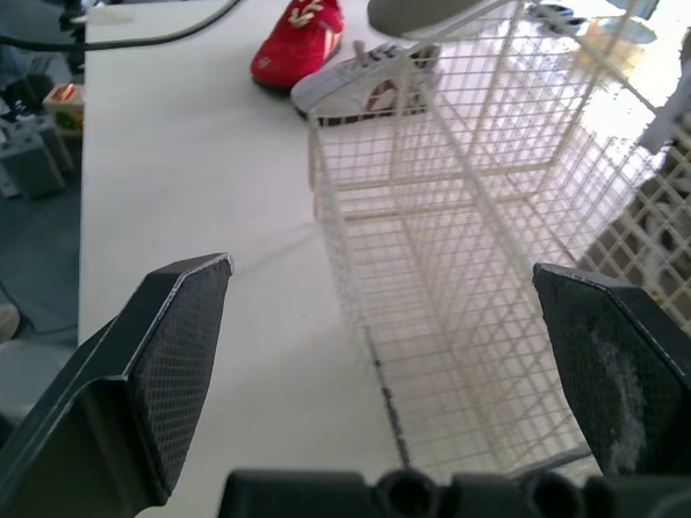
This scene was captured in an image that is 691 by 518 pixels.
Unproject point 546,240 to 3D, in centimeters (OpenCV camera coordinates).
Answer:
(16.1, -1.5, 36.0)

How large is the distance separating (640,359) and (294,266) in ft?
0.985

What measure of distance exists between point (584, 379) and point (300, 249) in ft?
0.977

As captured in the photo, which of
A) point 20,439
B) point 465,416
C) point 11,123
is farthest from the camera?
point 11,123

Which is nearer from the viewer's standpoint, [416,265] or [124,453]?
[124,453]

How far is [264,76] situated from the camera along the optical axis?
477mm

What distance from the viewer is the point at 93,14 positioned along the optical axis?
0.592 m

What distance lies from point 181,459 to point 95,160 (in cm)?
42.0

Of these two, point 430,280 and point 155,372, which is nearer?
point 155,372

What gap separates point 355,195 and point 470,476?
0.354 meters

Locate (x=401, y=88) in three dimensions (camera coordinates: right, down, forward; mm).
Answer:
(37, -114, 300)

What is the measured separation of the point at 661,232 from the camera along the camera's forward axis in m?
0.206

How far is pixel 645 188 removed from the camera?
8.57 inches

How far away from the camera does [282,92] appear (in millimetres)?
499

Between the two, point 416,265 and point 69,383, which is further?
point 416,265

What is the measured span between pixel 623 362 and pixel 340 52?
561 mm

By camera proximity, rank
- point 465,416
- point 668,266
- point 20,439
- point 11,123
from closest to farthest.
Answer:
point 20,439 < point 668,266 < point 465,416 < point 11,123

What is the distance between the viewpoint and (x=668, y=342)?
0.205ft

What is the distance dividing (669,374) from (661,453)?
11mm

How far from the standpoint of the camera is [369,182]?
15.25 inches

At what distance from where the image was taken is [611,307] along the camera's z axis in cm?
7.0

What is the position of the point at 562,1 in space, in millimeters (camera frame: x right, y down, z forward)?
(328, -389, 665)

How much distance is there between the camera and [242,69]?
528 mm
